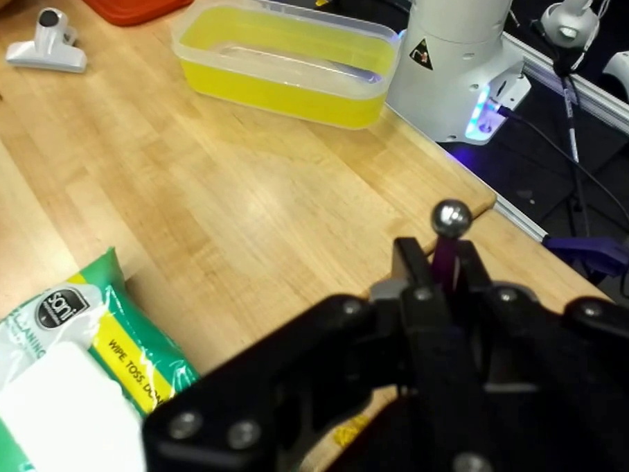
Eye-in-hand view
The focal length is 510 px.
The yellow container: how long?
23.2 centimeters
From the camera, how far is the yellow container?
53.3 centimeters
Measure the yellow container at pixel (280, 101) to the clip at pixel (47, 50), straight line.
27.5 centimeters
